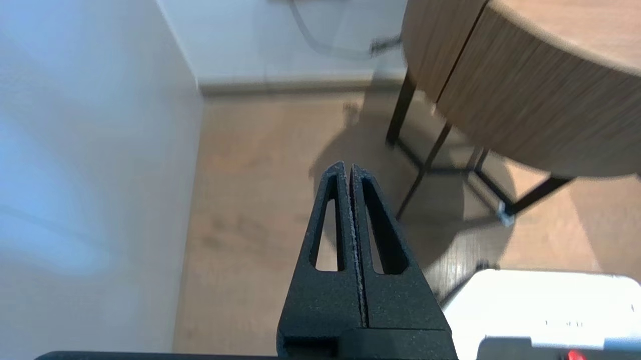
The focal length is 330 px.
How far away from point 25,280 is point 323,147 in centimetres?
65.9

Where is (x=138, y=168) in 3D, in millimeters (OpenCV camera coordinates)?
(-330, -28, 586)

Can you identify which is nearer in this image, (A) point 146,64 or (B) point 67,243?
(B) point 67,243

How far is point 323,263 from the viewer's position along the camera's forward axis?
0.81 meters

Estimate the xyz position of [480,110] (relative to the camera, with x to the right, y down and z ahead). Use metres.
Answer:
(0.170, -0.080, 0.349)

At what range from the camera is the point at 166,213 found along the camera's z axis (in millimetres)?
684

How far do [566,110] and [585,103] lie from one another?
0.01 meters

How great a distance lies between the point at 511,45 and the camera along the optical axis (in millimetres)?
278

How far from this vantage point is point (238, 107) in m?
0.94

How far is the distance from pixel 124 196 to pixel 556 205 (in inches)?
37.28

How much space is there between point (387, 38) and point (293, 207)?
473mm

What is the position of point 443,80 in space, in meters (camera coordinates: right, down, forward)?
(0.137, -0.118, 0.369)

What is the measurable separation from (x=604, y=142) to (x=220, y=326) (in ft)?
2.35

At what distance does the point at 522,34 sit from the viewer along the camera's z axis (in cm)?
26.5

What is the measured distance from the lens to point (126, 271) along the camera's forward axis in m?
0.54

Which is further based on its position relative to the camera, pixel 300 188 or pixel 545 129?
pixel 300 188

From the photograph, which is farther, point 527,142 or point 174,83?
point 174,83

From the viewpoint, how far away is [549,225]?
2.577 feet

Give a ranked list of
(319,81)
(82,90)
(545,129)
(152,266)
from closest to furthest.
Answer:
(545,129), (82,90), (152,266), (319,81)

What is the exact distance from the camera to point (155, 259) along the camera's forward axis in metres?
0.63

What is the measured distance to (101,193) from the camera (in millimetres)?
481

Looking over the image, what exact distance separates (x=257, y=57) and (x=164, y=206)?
0.43 meters

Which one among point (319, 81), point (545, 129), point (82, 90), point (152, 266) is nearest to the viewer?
point (545, 129)
